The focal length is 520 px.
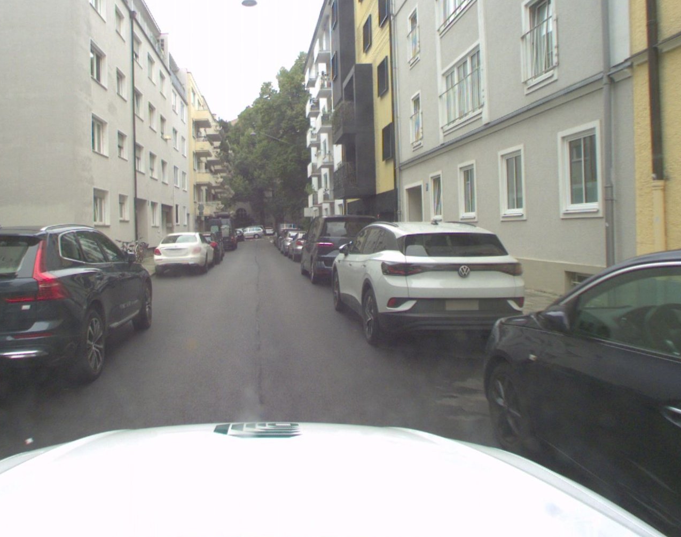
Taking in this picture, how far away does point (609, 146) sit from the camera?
894 cm

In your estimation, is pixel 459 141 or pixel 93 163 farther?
pixel 93 163

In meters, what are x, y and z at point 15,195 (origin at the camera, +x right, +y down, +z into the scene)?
(-11.12, -2.39, 15.93)

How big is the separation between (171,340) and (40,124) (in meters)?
13.2

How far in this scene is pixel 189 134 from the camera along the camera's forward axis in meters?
41.9

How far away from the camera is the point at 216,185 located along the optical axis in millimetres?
53648

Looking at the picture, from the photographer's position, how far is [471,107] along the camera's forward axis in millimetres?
14004

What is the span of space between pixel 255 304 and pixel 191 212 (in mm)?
34412

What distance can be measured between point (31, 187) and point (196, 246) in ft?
19.8

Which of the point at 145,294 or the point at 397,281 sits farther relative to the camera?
the point at 145,294

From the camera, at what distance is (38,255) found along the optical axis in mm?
4473

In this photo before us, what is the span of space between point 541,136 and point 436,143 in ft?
19.5

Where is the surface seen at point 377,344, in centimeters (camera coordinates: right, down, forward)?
(38, 89, 648)

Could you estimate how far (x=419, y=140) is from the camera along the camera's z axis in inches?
723

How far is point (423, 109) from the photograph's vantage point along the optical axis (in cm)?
1773

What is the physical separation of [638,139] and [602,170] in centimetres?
87

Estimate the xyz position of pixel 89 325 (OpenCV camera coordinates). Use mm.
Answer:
(-2559, 584, 4955)

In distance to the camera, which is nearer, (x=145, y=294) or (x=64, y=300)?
(x=64, y=300)

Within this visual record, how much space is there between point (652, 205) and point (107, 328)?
25.4ft

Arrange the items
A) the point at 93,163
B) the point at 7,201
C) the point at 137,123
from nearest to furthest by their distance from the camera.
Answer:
the point at 7,201 < the point at 93,163 < the point at 137,123

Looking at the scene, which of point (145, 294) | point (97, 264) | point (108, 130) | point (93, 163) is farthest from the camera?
point (108, 130)

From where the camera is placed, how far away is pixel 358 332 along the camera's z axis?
7.61 metres

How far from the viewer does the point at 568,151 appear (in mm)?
10299
